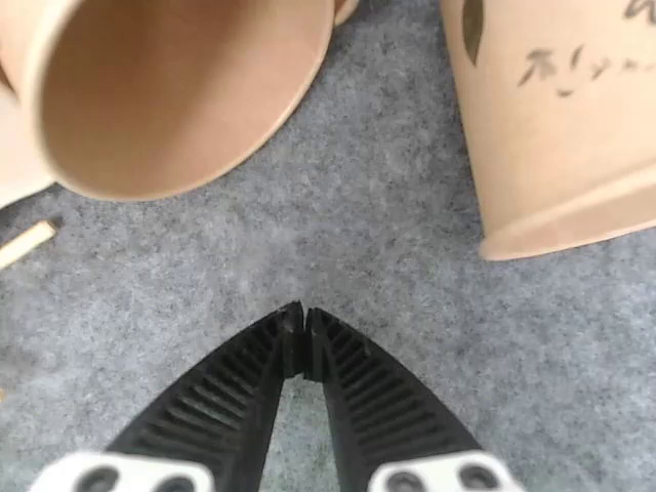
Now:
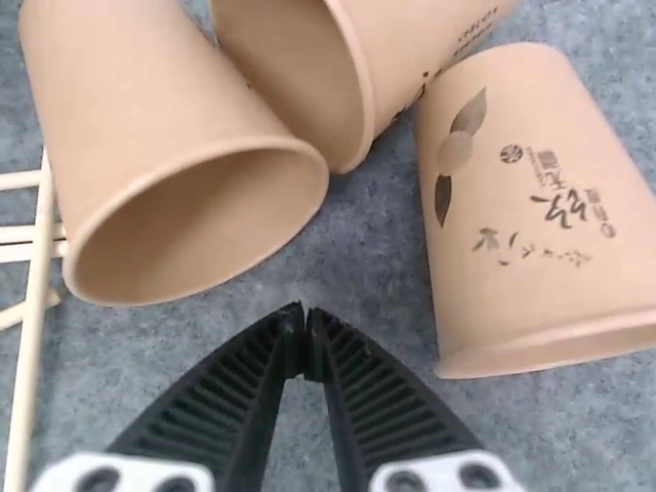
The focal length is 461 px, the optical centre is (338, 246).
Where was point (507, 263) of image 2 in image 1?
[570, 93]
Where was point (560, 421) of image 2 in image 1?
[638, 295]
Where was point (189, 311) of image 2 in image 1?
[190, 220]
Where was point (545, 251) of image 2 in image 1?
[626, 64]
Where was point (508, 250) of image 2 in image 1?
[571, 74]
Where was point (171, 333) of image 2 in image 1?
[175, 248]
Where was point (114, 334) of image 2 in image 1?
[115, 256]
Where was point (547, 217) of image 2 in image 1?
[628, 14]
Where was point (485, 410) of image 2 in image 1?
[544, 292]
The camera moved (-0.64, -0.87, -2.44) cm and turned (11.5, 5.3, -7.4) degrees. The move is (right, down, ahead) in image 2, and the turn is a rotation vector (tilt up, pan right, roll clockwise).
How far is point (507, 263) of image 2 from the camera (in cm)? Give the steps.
Match in image 1: (570, 93)
Lens distortion: small
Corrected for the turn = (570, 93) rotated by (-11.5, -5.3, 7.4) degrees = (522, 220)
Disparity in y = 220 − 263 = -43 px
Pixels from centre = 220 − 246 = -26 px
Depth = (focal length × move down − pixels from centre × move ahead) / disparity = (461 × (-0.87) − (-26) × (-2.44)) / (-43) = (-401.07 − 63.44) / (-43) = -464.51 / (-43) = 10.8 cm
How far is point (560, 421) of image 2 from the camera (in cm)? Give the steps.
Match in image 1: (638, 295)
Lens distortion: small
Corrected for the turn = (638, 295) rotated by (-11.5, -5.3, 7.4) degrees = (579, 423)
Disparity in x = 579 − 560 = 19 px
Pixels from centre = 579 − 338 = 241 px
Depth = (focal length × move right − pixels from centre × move ahead) / disparity = (461 × (-0.64) − 241 × (-2.44)) / 19 = (-295.04 − (-588.04)) / 19 = 293 / 19 = 15.4 cm
